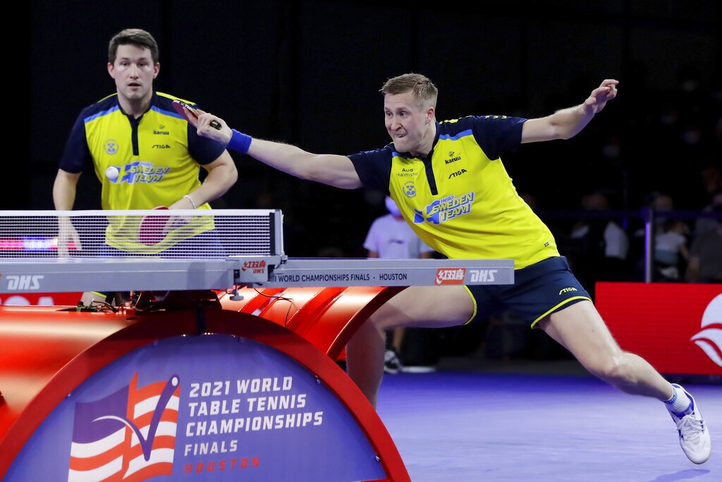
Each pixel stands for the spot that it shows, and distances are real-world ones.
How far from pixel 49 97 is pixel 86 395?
18559 mm

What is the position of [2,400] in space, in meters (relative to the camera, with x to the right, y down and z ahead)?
(-1.00, 0.45, 5.96)

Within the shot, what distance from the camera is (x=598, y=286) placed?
62.2 ft

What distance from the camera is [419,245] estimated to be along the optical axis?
20484 mm

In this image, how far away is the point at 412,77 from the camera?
9.20 m

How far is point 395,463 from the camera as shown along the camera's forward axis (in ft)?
24.2

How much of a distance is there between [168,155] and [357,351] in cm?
217

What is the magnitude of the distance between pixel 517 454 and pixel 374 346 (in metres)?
2.42

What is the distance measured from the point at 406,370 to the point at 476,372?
2.32 ft

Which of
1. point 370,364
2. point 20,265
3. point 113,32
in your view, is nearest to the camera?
point 20,265

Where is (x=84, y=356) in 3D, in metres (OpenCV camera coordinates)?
(-0.78, 0.32, 6.00)

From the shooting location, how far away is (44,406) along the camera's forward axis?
5820 millimetres

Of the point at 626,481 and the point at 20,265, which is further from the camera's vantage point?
the point at 626,481

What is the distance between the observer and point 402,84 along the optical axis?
914cm

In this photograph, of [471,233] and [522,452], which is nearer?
[471,233]

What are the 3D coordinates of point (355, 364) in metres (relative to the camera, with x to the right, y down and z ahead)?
(-0.03, 0.52, 9.02)

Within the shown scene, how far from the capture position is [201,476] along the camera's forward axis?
6578 millimetres

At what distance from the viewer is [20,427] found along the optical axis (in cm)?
573

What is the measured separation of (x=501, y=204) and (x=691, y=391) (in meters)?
8.22

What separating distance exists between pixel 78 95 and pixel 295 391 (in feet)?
59.5

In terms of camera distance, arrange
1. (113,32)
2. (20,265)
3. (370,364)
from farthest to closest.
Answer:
(113,32)
(370,364)
(20,265)

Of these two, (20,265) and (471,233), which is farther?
(471,233)

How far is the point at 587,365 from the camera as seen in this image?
29.7ft
